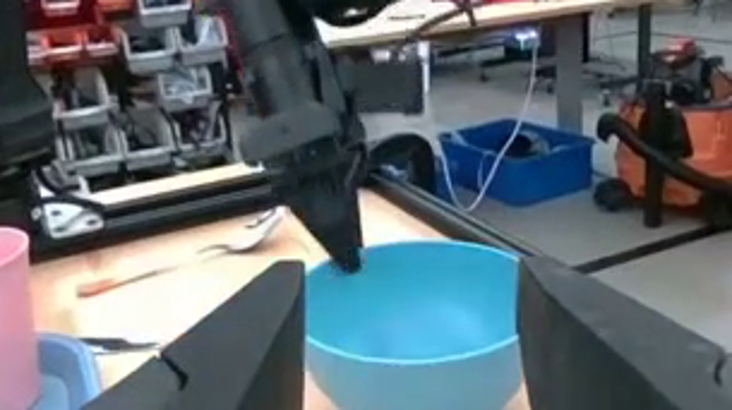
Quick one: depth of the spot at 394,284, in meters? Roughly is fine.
The camera is 0.51 m from the spot at 394,284.

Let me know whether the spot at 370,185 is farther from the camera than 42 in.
no

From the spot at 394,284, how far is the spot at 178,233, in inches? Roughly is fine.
Just about 13 in.

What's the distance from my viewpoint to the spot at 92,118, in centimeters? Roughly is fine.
Estimated at 220 cm.

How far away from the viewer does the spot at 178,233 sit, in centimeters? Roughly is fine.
I'd estimate 76 cm.

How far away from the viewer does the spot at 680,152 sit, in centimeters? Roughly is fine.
The spot at 680,152 sits about 257 cm away.

